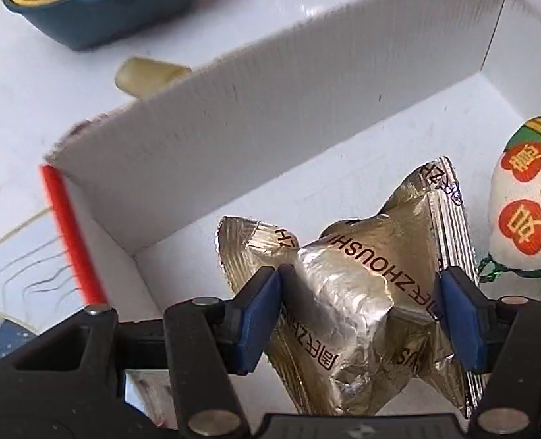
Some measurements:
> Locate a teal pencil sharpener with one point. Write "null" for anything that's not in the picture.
null
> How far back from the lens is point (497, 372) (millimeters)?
about 71 mm
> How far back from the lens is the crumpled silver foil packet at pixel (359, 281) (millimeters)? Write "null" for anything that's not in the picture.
about 138 mm
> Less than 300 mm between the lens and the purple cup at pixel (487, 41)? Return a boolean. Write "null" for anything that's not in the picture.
null
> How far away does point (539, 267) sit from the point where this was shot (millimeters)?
about 165 mm
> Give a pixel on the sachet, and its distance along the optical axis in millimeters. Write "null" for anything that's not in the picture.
(537, 208), 163 mm
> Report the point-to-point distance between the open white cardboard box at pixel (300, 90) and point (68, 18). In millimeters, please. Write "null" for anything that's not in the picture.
about 197 mm
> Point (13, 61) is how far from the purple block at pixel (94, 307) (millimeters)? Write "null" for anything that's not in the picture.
null
